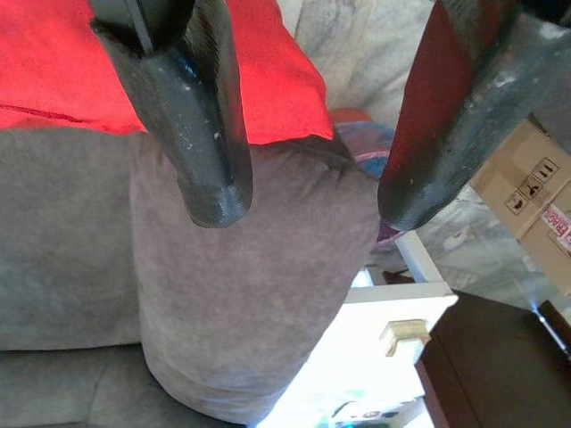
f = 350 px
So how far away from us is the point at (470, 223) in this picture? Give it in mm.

1228mm

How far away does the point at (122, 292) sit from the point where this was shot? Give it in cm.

55.7cm

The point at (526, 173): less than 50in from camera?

yes

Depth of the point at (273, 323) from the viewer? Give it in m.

0.417m

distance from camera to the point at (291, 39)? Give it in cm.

29.4cm

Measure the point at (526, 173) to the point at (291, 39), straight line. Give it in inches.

33.8in

